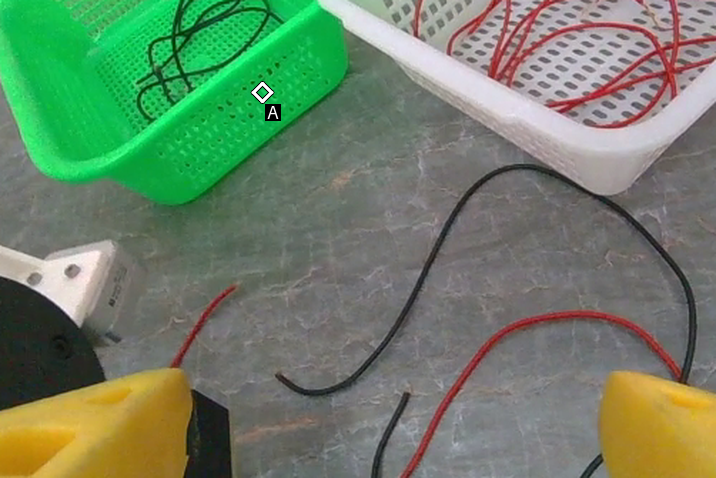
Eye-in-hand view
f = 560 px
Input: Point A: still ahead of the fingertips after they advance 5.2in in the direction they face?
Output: Yes.
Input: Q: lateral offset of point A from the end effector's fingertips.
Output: Left: 3.8in.
